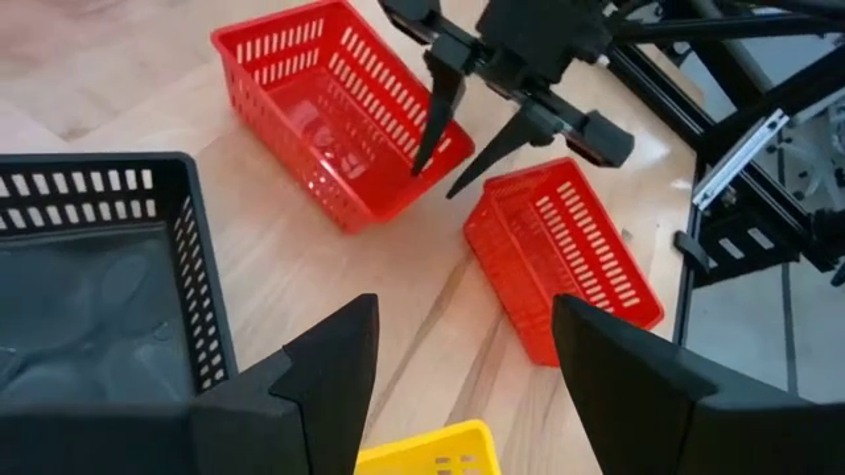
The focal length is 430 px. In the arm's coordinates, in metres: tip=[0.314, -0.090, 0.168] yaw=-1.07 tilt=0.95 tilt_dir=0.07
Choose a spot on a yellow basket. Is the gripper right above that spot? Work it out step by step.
Yellow basket: pixel (453, 450)
Spot straight below the gripper: (294, 397)
Error right in the picture ≈ 0.080 m
Error up in the picture ≈ -0.027 m
Picture right, in the arm's axes = (cos(yaw), sin(yaw)) = (cos(-1.07), sin(-1.07)) = (0.480, -0.877)
Picture up, in the arm's axes = (-sin(yaw), cos(yaw)) = (0.877, 0.480)
Move = error right × picture right + error up × picture up = 0.080 × (0.480, -0.877) + (-0.027) × (0.877, 0.480) = (0.015, -0.083) m
New position = tip + move = (0.314, -0.090) + (0.015, -0.083) = (0.329, -0.173) m
Distance to move = √(0.015² + (-0.083)²) = 0.084 m
Lined up (within 0.02 m)? 0.084 ≥ 0.02, so no
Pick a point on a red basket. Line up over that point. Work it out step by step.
Red basket: pixel (326, 94)
Spot straight below the gripper: (294, 397)
Error right in the picture ≈ -0.008 m, after correcting for the viewing angle (in raw pixels, the point is right of the landing spot)
Error up in the picture ≈ 0.227 m
Picture right, in the arm's axes = (cos(yaw), sin(yaw)) = (cos(-1.07), sin(-1.07)) = (0.480, -0.877)
Picture up, in the arm's axes = (-sin(yaw), cos(yaw)) = (0.877, 0.480)
Move = error right × picture right + error up × picture up = -0.008 × (0.480, -0.877) + 0.227 × (0.877, 0.480) = (0.195, 0.116) m
New position = tip + move = (0.314, -0.090) + (0.195, 0.116) = (0.509, 0.026) m
Distance to move = √(0.195² + 0.116²) = 0.227 m
Lined up to begin with (within 0.02 m)? 0.227 ≥ 0.02, so no
